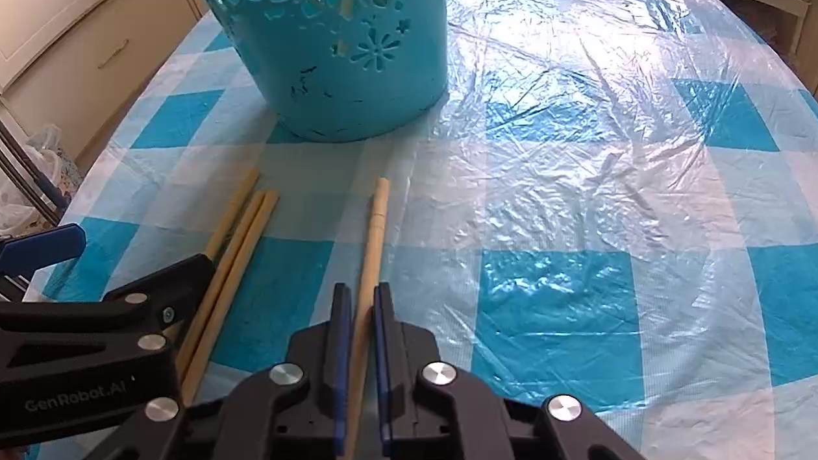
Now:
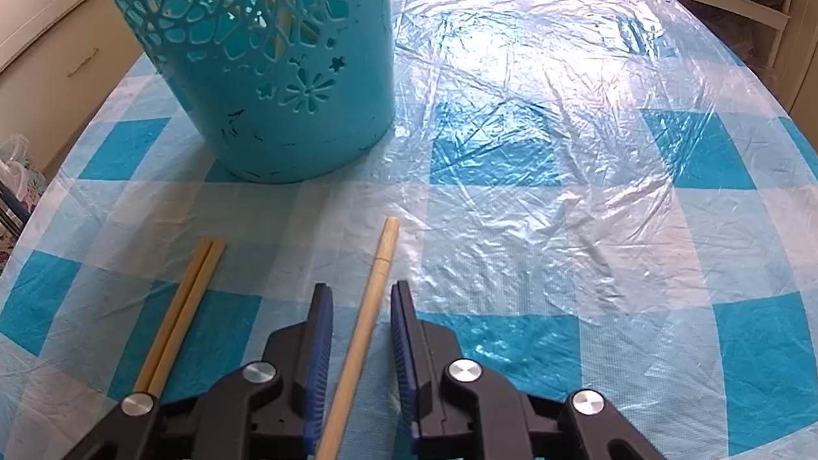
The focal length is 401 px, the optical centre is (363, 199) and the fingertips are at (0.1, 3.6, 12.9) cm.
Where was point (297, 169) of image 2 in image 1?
[362, 125]
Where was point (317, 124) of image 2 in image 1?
[383, 82]
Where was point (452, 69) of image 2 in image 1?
[497, 42]
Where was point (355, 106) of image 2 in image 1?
[417, 67]
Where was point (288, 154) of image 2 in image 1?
[355, 110]
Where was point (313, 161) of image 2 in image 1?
[377, 119]
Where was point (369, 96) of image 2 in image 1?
[429, 59]
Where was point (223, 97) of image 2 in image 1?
[297, 54]
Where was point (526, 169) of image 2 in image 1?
[573, 127]
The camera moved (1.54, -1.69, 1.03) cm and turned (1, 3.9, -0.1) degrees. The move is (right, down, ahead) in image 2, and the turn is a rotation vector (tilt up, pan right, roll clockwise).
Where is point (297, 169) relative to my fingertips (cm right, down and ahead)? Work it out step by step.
In image 1: (362, 125)
Lens distortion: small
Without the rotation = (362, 125) rotated by (-1, -3.9, 0.1) degrees = (335, 132)
Parallax in x = 335 − 297 = 38 px
Pixels from centre = 335 − 363 = -28 px
Depth = (focal length × move right − pixels from centre × move ahead) ÷ parallax = (401 × 1.54 − (-28) × 1.03) ÷ 38 = (617.54 − (-28.84)) ÷ 38 = 646.38 ÷ 38 = 17.0 cm
Right of the camera = (x − centre x) × depth ÷ focal length = (297 − 363) × 17.0 ÷ 401 = -2.8 cm
Down from the camera = (y − centre y) × depth ÷ focal length = (169 − 199) × 17.0 ÷ 401 = -1.3 cm
From the fingertips = (right, down, depth) − fingertips = (-2.8, -1.3, 17.0) − (0.1, 3.6, 12.9) = (-2.9, -4.9, 4.1) cm
Between the fingers? no
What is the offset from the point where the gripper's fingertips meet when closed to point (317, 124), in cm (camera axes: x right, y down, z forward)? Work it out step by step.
In image 1: (383, 82)
Lens distortion: small
Without the rotation = (383, 82) rotated by (-1, -3.9, 0.1) degrees = (356, 90)
Parallax in x = 356 − 317 = 39 px
Pixels from centre = 356 − 363 = -7 px
Depth = (focal length × move right − pixels from centre × move ahead) ÷ parallax = (401 × 1.54 − (-7) × 1.03) ÷ 39 = (617.54 − (-7.21)) ÷ 39 = 624.75 ÷ 39 = 16.0 cm
Right of the camera = (x − centre x) × depth ÷ focal length = (317 − 363) × 16.0 ÷ 401 = -1.8 cm
Down from the camera = (y − centre y) × depth ÷ focal length = (124 − 199) × 16.0 ÷ 401 = -3.0 cm
From the fingertips = (right, down, depth) − fingertips = (-1.8, -3.0, 16.0) − (0.1, 3.6, 12.9) = (-1.9, -6.6, 3.1) cm
Between the fingers? no
